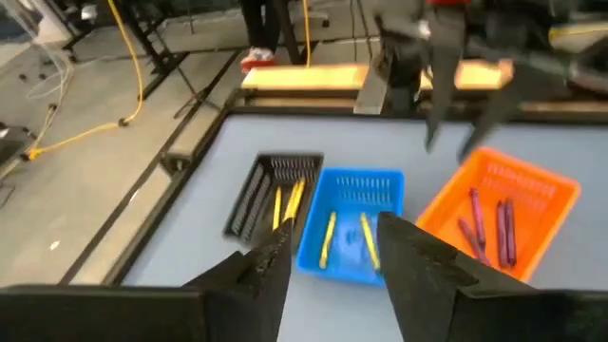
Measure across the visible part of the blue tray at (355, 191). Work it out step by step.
True span ≈ 15.1 cm
Edges: (337, 280), (366, 170)
Span in pixels = √((366 − 337)² + (280 − 170)²) = 114 px
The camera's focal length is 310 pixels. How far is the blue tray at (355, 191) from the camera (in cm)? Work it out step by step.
Depth = focal length × true span / span in pixels = 310 × 15.1 / 114 = 41.1 cm
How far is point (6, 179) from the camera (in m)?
2.362
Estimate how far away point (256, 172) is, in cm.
48.7
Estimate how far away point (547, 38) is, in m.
0.201
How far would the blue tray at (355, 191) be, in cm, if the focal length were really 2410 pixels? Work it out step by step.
Depth = focal length × true span / span in pixels = 2410 × 15.1 / 114 = 319.2 cm
